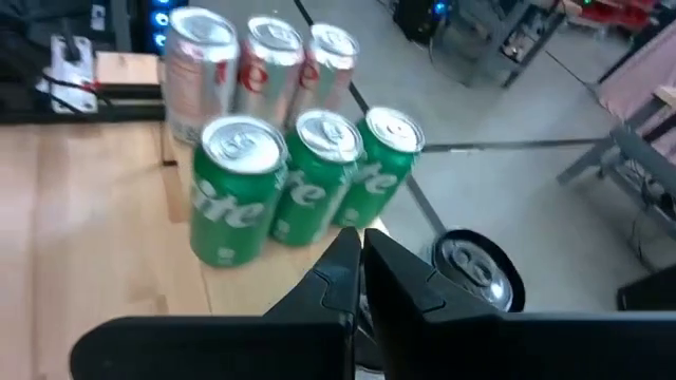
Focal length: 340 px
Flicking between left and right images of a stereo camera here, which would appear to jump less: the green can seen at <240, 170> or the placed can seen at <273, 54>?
The placed can
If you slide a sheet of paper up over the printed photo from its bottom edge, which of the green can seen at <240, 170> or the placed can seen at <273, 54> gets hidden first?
The green can
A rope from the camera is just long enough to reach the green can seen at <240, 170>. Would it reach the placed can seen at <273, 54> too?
No
